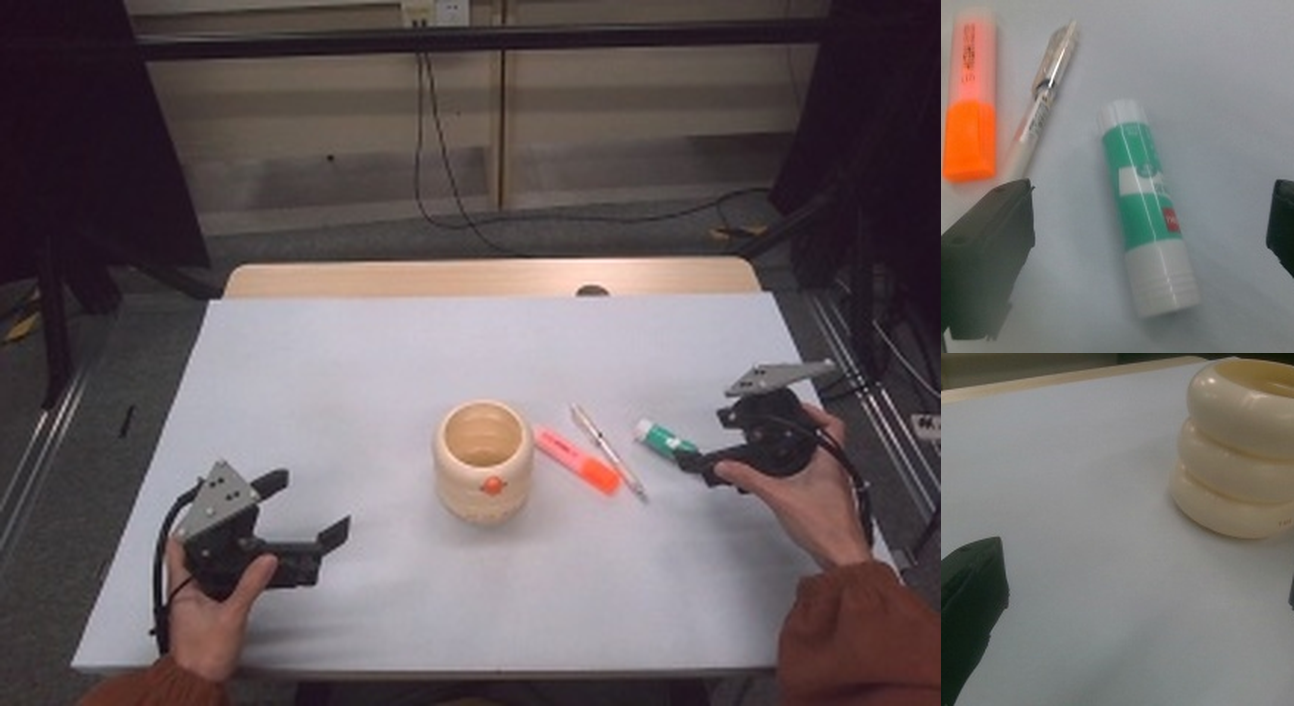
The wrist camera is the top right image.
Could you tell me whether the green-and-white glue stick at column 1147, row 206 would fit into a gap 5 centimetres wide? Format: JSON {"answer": true}
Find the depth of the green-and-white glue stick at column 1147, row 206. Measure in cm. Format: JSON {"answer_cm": 13.0}
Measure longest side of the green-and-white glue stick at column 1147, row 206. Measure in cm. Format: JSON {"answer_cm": 9.4}
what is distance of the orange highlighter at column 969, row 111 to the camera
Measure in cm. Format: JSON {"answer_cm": 16.4}
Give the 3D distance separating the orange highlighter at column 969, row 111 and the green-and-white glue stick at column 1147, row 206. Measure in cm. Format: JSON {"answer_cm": 10.5}
